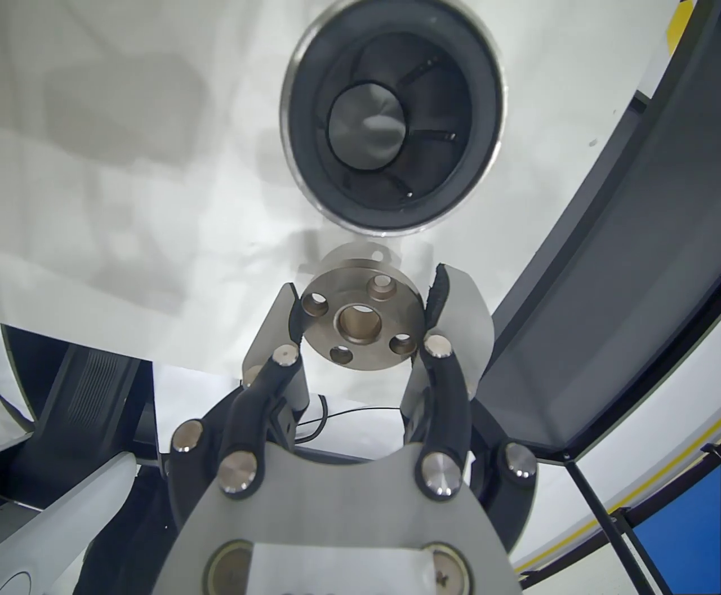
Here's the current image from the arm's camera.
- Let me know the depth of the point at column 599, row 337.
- It's about 440 millimetres away.
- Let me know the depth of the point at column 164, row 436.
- It's about 581 millimetres away.
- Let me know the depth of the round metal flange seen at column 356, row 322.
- It's about 116 millimetres away.
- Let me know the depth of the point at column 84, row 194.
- It's about 134 millimetres away.
